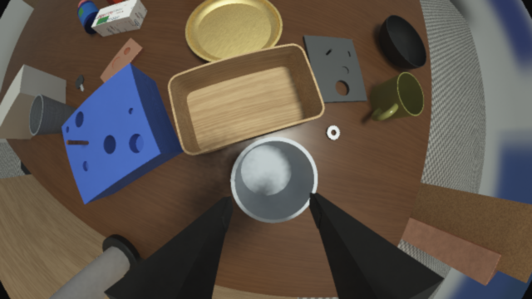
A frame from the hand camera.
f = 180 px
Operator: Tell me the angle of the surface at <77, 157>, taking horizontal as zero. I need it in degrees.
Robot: 0
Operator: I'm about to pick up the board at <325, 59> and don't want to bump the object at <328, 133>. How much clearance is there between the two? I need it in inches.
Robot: 1.4
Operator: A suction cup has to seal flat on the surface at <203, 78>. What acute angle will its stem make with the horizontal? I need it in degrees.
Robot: 0
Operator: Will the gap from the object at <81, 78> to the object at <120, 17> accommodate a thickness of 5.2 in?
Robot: No
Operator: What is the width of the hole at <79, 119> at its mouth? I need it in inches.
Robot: 0.9
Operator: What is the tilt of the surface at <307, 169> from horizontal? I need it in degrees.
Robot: 88
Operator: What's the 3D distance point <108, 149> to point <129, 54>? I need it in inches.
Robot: 7.0
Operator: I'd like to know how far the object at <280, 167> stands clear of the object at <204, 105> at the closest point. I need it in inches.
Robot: 0.2
